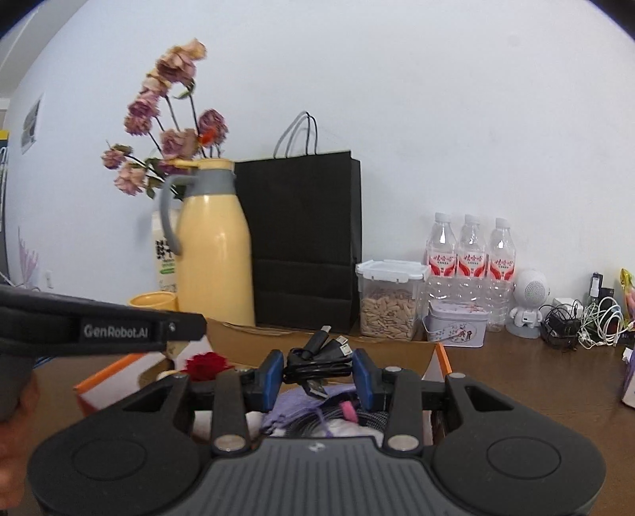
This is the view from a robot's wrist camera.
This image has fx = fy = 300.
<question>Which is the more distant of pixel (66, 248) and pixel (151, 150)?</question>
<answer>Pixel (66, 248).</answer>
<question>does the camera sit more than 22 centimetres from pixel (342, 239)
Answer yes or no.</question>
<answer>Yes.</answer>
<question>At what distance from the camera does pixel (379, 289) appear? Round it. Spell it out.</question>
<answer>Fifty centimetres.</answer>
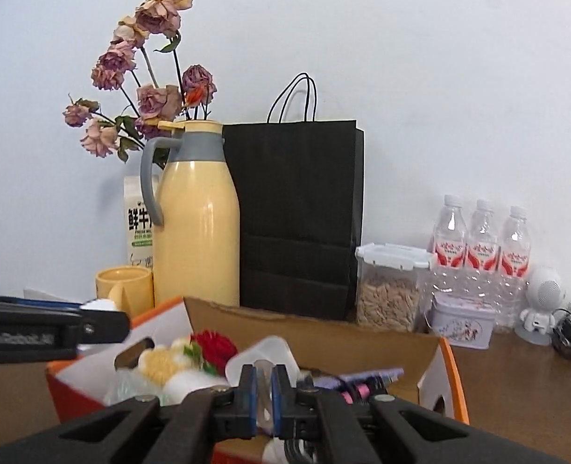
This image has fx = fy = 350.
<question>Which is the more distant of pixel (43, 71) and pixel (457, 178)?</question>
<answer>Pixel (43, 71).</answer>
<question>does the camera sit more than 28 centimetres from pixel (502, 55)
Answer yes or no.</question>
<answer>Yes.</answer>
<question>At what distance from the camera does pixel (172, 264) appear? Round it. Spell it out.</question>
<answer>Forty-nine centimetres.</answer>
